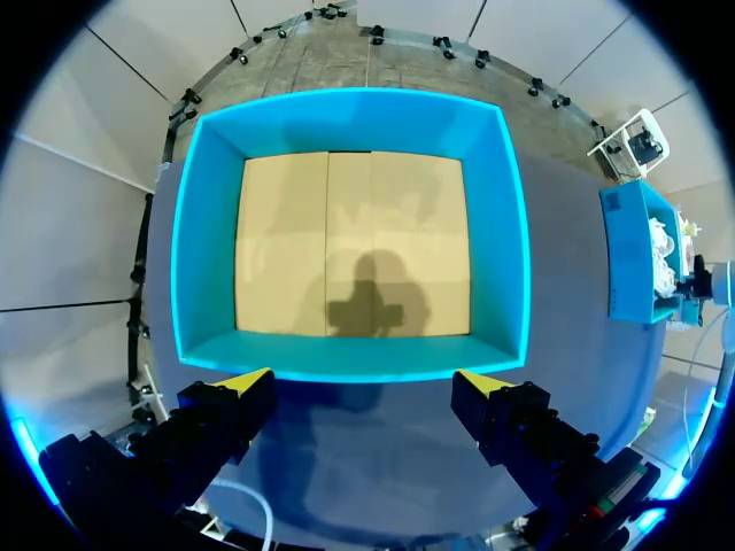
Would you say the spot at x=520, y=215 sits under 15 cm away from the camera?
No

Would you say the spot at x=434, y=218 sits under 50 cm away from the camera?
Yes

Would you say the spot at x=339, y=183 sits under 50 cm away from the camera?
Yes

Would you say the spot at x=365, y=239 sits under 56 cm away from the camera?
Yes

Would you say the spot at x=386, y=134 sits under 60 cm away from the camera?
Yes

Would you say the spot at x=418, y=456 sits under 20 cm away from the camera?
No

